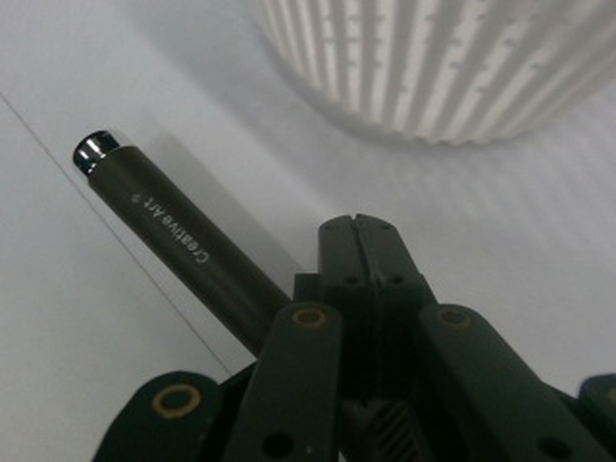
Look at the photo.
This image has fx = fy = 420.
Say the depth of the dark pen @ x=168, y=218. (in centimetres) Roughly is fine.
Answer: 12
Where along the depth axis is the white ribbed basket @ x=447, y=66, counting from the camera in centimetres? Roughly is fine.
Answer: 8
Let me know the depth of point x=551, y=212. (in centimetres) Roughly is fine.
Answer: 12
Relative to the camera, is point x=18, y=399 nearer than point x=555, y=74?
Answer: no
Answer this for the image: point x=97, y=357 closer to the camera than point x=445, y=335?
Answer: no
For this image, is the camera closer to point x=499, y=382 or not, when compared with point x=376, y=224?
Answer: yes
